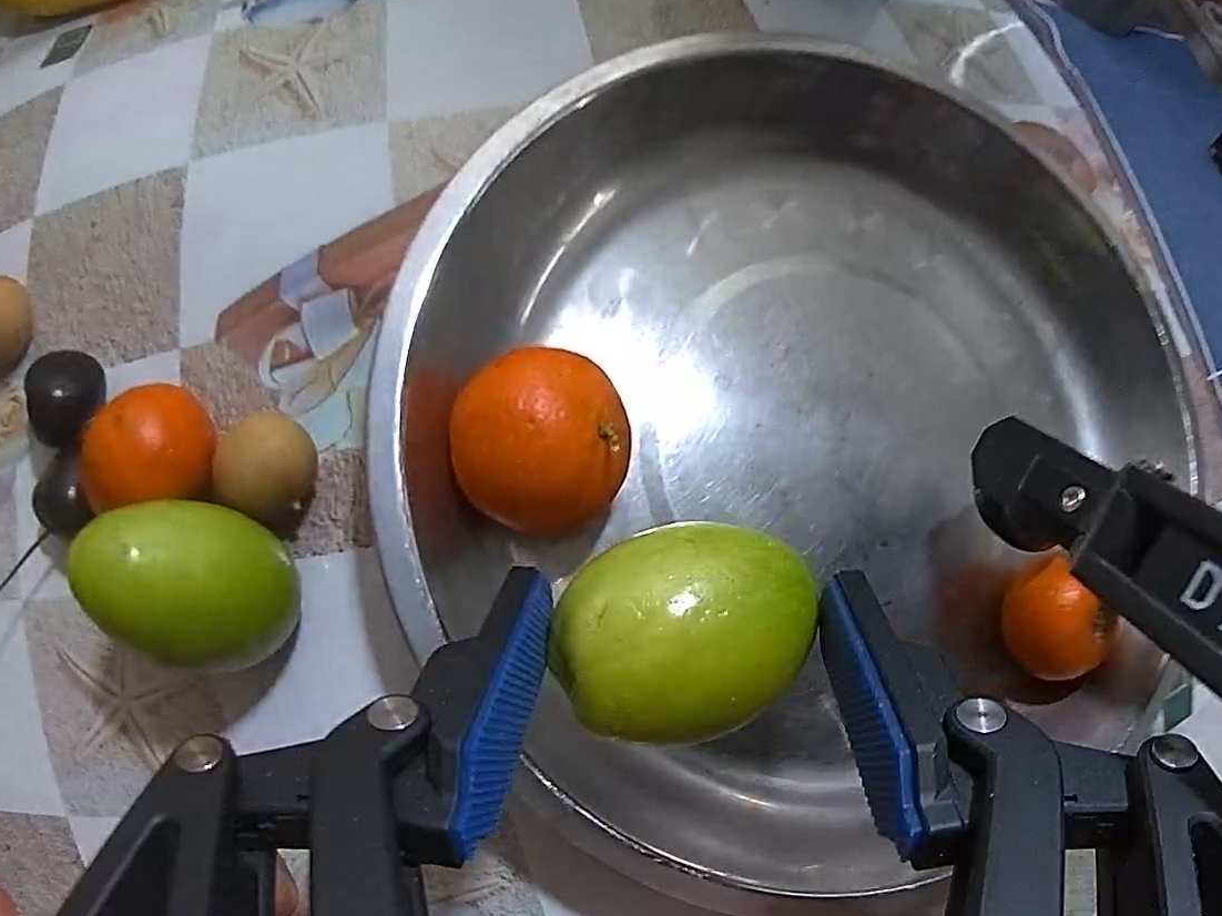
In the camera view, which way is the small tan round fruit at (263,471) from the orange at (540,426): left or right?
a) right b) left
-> b
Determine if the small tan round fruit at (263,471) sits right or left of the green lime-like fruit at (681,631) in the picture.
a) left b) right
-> a
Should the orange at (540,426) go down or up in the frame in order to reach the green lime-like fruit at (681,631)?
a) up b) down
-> b
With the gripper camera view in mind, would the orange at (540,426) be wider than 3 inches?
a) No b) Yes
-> a
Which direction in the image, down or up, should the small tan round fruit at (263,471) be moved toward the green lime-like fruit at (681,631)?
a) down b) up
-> a
